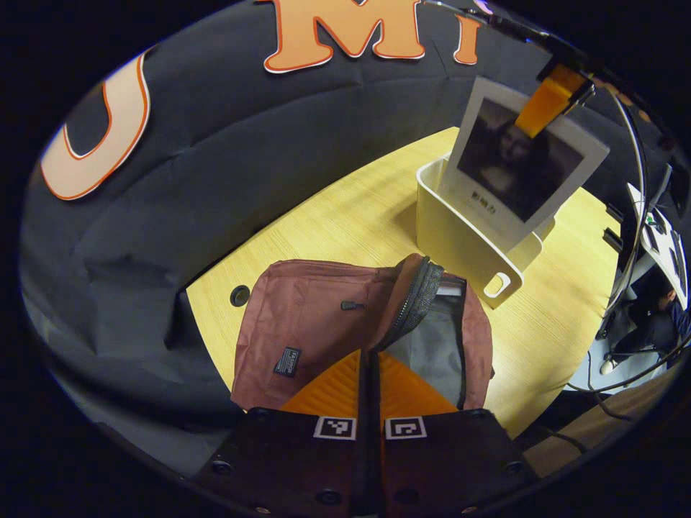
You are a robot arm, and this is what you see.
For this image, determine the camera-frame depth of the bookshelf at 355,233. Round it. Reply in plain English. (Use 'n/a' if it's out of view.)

n/a

